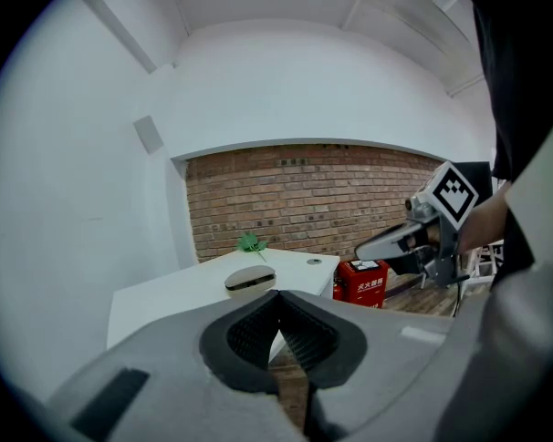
What's the depth of the brick wall at x=306, y=198 in this frame? Measure in cm. Round it. Use a full sentence. -> Seen from the camera, the brick wall at x=306, y=198 lies at a depth of 96 centimeters.
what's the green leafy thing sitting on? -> a white table
How far is the red box at x=360, y=282 to the spot at pixel x=316, y=158? Measure in cm. Round it. Use a full sentence. -> The distance from the red box at x=360, y=282 to the spot at pixel x=316, y=158 is 94 centimeters.
What depth does the camera see the green sprig at x=252, y=241 at? Measure in cm. Round it. Use a full sentence. -> Along the camera's viewing axis, the green sprig at x=252, y=241 is 81 centimeters out.
how far away is the red box at x=360, y=282 from the camera in this shot
Measure in cm. Round it. Use a full sentence. -> Judging by eye, the red box at x=360, y=282 is 82 centimeters from the camera.
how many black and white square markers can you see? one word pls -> One
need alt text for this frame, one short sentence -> A gripper's view of a white table with a few items on it, in front of a brick wall.
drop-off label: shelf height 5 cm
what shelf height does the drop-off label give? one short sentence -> The label gives a shelf height of 5 cm.
